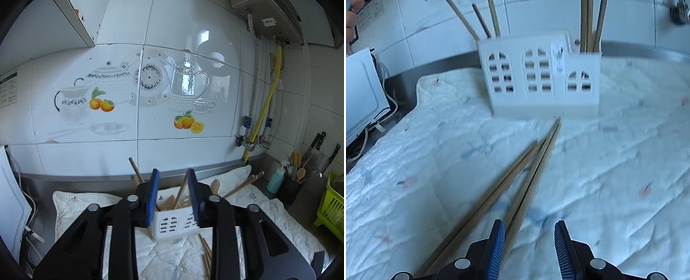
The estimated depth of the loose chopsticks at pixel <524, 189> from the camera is 20.3cm.
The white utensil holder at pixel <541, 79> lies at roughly 30.5cm from the camera.
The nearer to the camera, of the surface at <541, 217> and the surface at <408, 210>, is the surface at <541, 217>.
